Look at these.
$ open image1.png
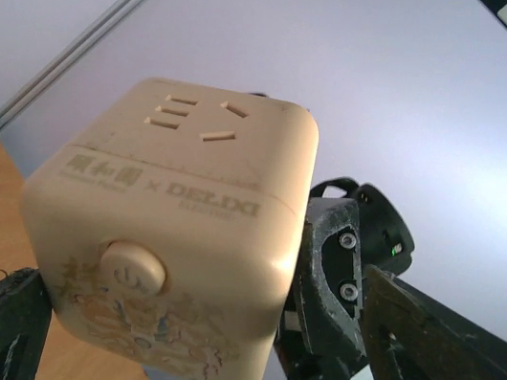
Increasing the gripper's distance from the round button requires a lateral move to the right.
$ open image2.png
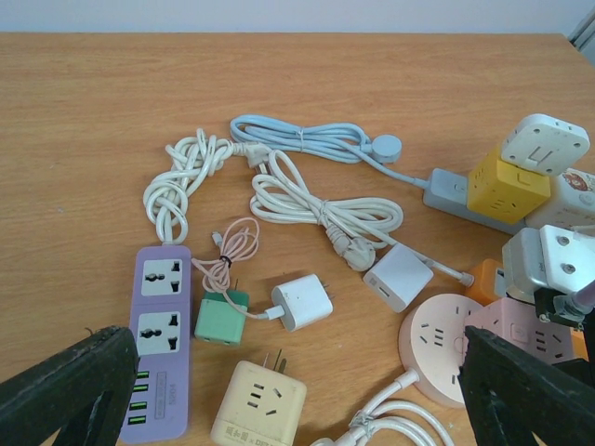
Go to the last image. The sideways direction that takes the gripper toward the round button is right.
